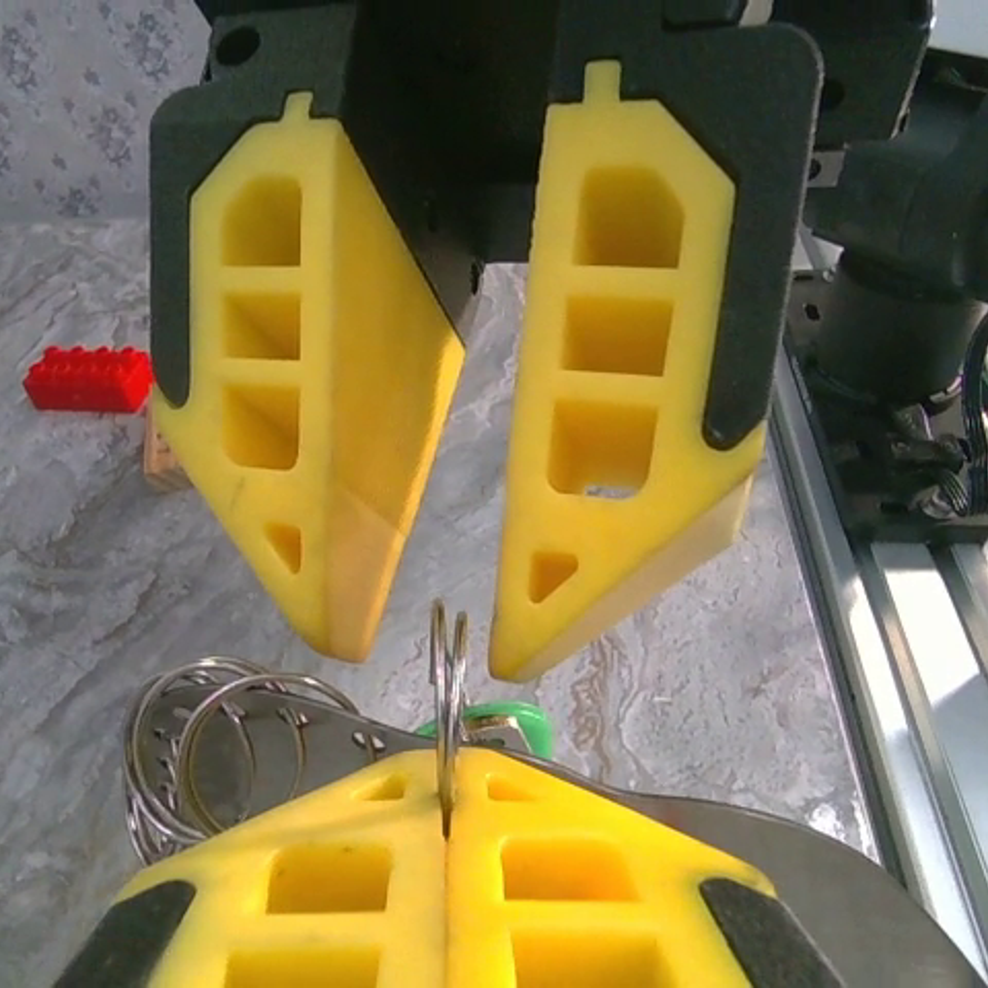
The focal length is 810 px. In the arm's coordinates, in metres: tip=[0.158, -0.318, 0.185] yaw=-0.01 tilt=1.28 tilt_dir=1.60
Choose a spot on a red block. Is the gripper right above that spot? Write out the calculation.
Red block: at (79, 379)
Going straight down, the gripper lands: below the picture
Offset right in the picture ≈ -0.213 m
Offset up in the picture ≈ 0.318 m
Picture right, in the arm's axes = (cos(yaw), sin(yaw)) = (cos(-0.01), sin(-0.01)) = (1.000, -0.010)
Picture up, in the arm's axes = (-sin(yaw), cos(yaw)) = (0.010, 1.000)
Move = offset right · picture right + offset up · picture up = -0.213 · (1.000, -0.010) + 0.318 · (0.010, 1.000) = (-0.210, 0.320) m
Goal = tip + move = (0.158, -0.318) + (-0.210, 0.320) = (-0.052, 0.002) m
Distance to move = √((-0.210)² + 0.320²) = 0.383 m
Lined up (within 0.02 m)? 0.383 ≥ 0.02, so no
